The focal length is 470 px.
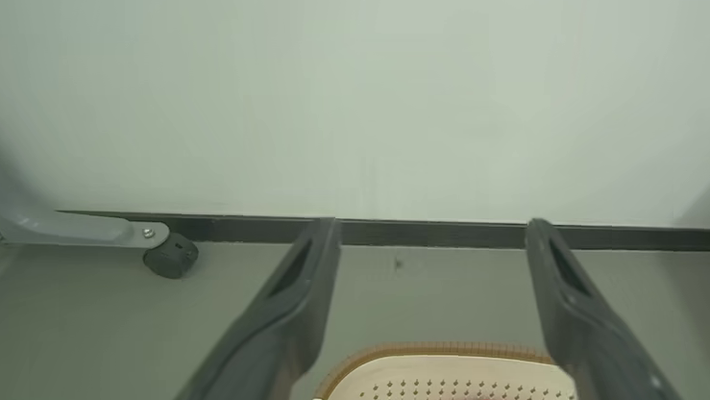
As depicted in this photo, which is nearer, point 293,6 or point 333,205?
point 293,6

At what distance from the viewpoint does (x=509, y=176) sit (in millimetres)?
613

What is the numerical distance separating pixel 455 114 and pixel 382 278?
25.2 centimetres

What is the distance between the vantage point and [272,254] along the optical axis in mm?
696

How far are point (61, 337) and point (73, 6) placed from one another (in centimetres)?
38.1

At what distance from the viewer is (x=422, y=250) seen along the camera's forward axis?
69.6 cm

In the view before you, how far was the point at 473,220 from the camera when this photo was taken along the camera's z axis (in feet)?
2.19

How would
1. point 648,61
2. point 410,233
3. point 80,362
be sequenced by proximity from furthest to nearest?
point 410,233 → point 80,362 → point 648,61

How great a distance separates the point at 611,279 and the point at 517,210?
18.0cm

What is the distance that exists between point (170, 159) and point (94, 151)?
0.09 meters

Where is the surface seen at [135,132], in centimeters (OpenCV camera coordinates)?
(-26.3, -8.2, 61.1)

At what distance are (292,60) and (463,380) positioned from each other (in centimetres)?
38.3

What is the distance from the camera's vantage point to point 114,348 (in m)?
0.59

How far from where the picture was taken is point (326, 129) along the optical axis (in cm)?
58.7

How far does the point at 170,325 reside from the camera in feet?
2.01

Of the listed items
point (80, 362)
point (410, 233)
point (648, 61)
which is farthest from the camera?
point (410, 233)

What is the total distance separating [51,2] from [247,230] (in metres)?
0.34

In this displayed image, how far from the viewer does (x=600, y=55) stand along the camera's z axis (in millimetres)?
492

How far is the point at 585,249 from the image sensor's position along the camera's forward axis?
68.2 cm

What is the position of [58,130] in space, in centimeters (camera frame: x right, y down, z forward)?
(-35.7, -8.4, 61.6)

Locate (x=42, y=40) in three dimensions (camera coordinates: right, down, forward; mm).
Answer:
(-329, -169, 541)

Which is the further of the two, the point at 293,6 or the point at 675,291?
the point at 675,291
